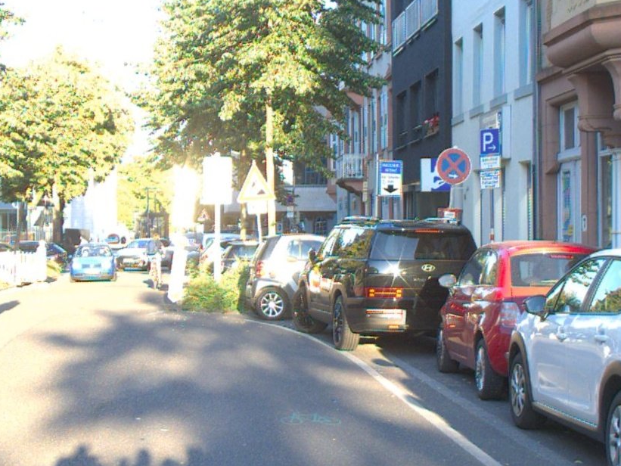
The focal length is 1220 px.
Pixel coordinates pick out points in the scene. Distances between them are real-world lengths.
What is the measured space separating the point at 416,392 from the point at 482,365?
2.43 feet

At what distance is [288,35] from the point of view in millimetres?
27477

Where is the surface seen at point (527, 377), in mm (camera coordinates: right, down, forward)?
(1810, 1154, 10356)

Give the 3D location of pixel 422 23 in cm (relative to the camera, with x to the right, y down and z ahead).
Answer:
(324, -584, 3593)

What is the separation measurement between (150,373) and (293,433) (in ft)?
14.4

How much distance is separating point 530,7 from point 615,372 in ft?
64.7

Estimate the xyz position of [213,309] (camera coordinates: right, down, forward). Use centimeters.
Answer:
(-203, 152, 2546)

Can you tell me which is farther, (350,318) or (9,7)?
(9,7)

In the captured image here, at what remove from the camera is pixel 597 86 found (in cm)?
1953

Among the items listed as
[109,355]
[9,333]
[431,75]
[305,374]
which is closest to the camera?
[305,374]

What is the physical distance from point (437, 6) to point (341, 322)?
744 inches

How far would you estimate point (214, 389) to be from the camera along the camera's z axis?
487 inches

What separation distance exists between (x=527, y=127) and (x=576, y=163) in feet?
8.61

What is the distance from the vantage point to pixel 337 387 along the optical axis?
12612 mm

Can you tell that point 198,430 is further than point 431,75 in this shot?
No

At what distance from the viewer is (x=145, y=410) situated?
11.0 metres

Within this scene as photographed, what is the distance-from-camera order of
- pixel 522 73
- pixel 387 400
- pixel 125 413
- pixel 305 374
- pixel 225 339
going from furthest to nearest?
1. pixel 522 73
2. pixel 225 339
3. pixel 305 374
4. pixel 387 400
5. pixel 125 413

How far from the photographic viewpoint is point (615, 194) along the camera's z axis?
19749 mm

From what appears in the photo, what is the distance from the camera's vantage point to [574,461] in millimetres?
8898

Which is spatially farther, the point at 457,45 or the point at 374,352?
the point at 457,45

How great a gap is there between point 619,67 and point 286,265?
7499 millimetres

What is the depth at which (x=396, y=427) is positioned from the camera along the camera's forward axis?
10119 millimetres

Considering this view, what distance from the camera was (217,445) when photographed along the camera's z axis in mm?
9085
